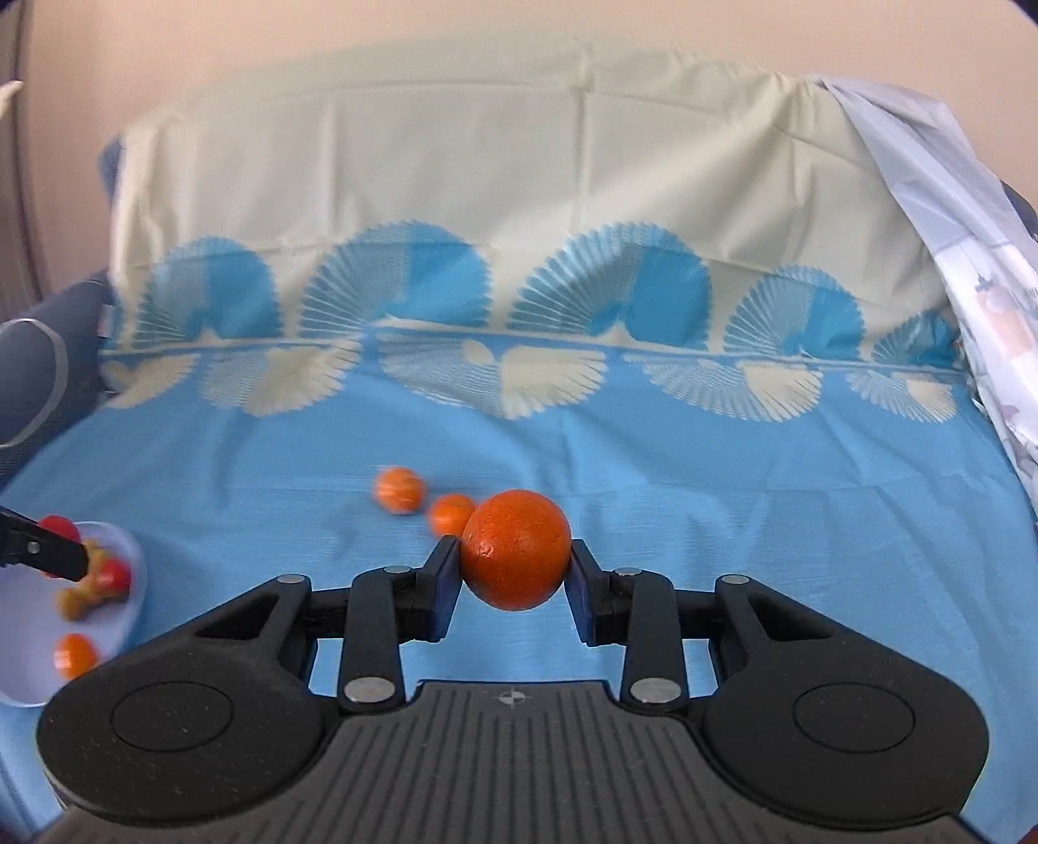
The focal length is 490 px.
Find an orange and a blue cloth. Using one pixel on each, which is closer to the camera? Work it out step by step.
Orange: pixel (517, 534), depth ≈ 11.8 cm
Blue cloth: pixel (834, 470), depth ≈ 41.0 cm
Comparison: 11.8 < 41.0
Closer to the camera: orange
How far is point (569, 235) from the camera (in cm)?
53.5
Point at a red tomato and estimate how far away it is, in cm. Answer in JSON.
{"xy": [113, 578], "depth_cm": 26.3}
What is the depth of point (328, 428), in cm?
46.6
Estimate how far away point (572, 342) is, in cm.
57.8
